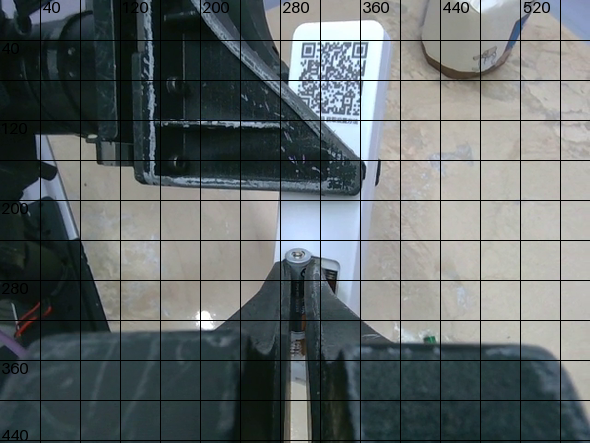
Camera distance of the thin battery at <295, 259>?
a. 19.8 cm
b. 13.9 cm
b
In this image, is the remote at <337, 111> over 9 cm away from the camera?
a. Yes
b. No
a
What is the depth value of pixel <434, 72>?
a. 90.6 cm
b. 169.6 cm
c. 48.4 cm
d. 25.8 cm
c
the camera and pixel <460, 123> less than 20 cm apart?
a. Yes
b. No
b
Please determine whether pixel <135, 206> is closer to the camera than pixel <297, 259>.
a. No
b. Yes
a
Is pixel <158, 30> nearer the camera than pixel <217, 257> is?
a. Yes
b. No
a
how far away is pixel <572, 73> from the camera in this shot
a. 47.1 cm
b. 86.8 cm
a
